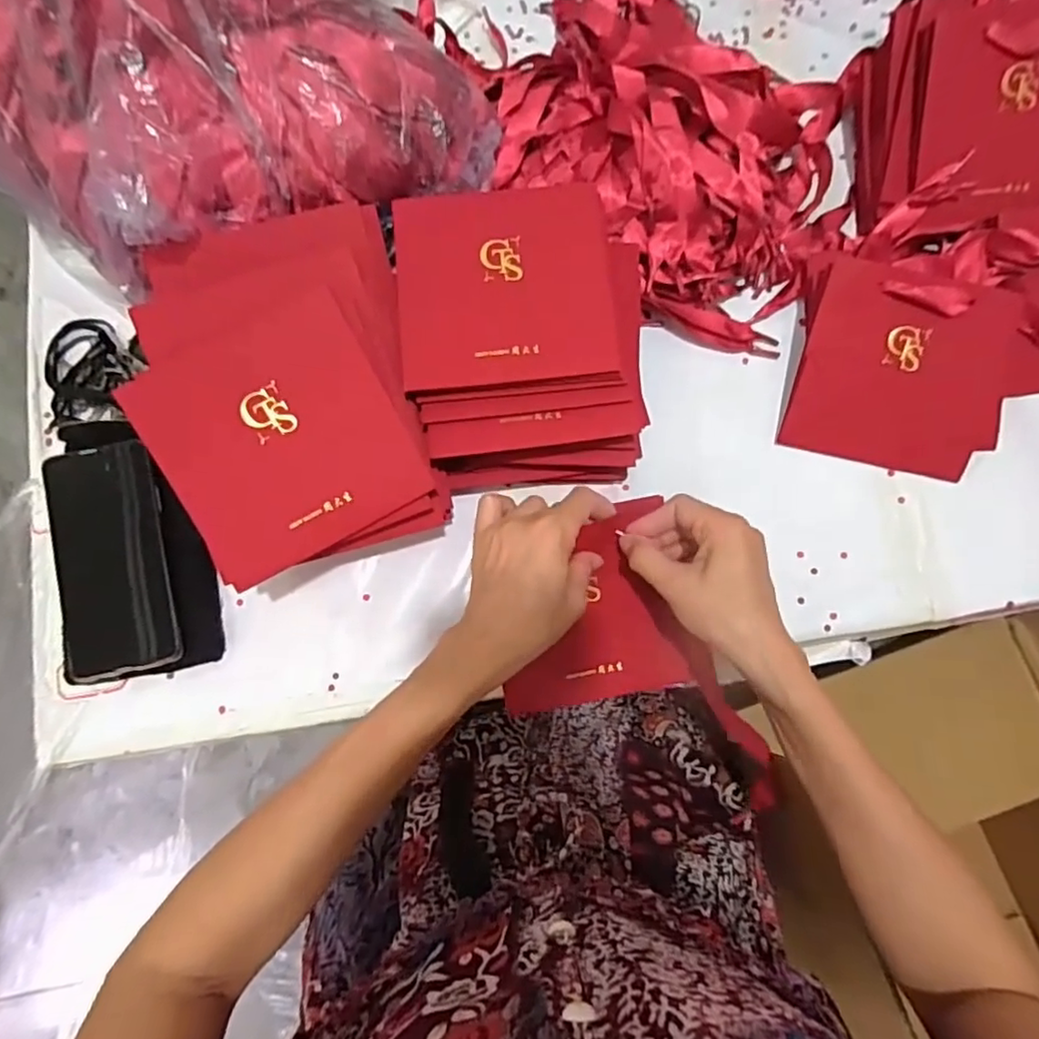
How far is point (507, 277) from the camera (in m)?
0.40
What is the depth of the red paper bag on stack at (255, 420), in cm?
37.8
